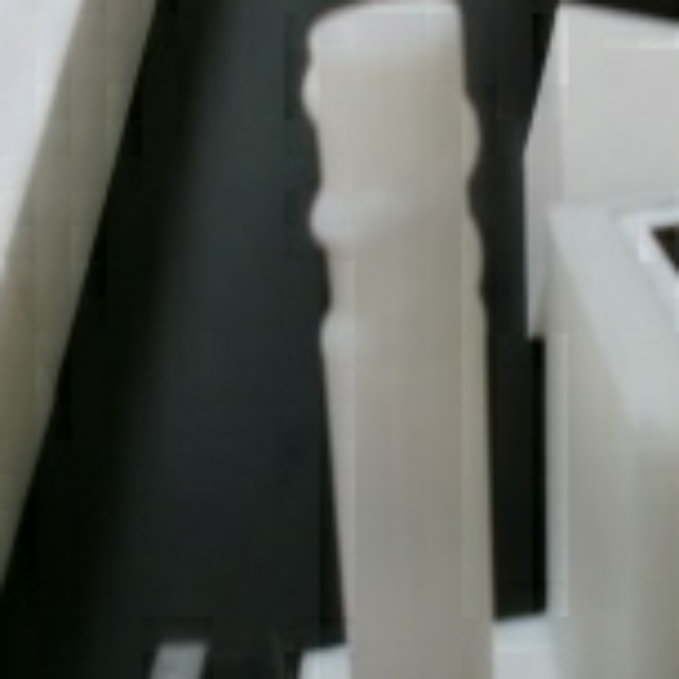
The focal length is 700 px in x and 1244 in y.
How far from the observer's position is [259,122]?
18.1 cm

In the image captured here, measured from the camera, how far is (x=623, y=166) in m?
0.143

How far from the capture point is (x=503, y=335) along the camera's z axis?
16.6 centimetres

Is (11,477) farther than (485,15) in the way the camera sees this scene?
No

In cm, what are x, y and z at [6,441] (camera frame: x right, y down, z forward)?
(-6.4, 1.1, 14.2)

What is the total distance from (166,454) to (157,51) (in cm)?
6.5

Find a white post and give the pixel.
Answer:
(401,370)

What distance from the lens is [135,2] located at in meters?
0.177

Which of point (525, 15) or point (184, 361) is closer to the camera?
point (184, 361)

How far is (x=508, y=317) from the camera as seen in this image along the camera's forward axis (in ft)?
0.549

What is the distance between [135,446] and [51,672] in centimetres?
3.0

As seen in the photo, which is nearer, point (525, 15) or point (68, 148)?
point (68, 148)

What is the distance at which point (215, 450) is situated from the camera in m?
0.156

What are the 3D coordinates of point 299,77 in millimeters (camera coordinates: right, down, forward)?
(-10, -39, 186)

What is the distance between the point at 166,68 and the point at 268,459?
0.068 metres

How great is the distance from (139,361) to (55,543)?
0.027 metres

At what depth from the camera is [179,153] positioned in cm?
17.8

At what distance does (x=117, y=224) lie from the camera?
0.171 metres
